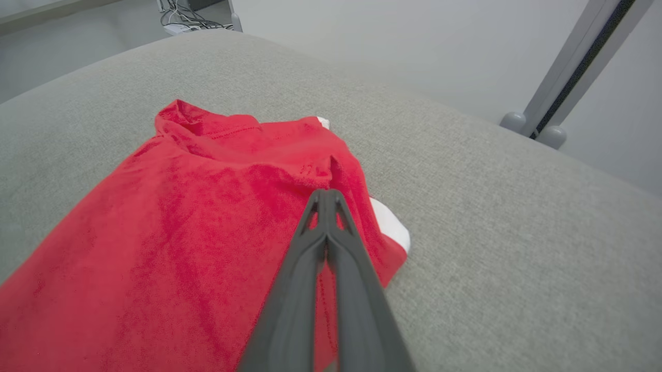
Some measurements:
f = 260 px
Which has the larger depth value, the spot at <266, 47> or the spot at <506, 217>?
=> spot at <266, 47>
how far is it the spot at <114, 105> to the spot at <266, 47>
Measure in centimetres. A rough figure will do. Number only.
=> 22
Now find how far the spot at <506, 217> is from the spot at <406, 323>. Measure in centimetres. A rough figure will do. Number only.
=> 11
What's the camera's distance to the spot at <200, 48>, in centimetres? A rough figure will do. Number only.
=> 36
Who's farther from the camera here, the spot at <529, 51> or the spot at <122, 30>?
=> spot at <122, 30>
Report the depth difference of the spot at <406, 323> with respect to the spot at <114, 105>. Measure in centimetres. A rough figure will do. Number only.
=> -13
